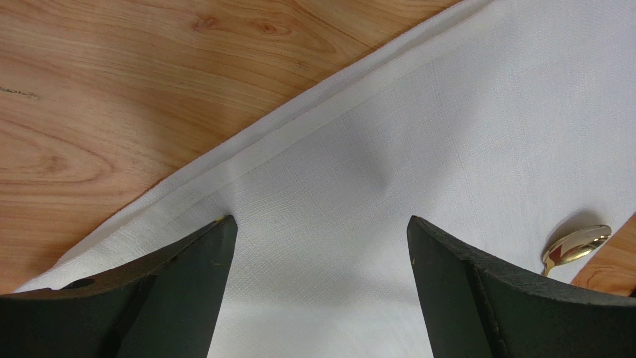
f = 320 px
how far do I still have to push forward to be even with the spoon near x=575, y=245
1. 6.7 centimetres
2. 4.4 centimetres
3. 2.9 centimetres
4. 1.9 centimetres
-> 3.
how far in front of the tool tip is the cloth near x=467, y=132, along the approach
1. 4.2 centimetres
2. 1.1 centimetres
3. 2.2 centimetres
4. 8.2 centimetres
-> 1.
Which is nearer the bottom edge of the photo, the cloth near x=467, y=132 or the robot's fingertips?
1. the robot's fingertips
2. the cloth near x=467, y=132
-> 1.
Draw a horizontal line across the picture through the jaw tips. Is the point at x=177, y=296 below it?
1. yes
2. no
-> 1.
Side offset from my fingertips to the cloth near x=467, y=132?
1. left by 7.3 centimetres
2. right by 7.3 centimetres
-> 2.
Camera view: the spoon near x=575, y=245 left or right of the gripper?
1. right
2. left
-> 1.
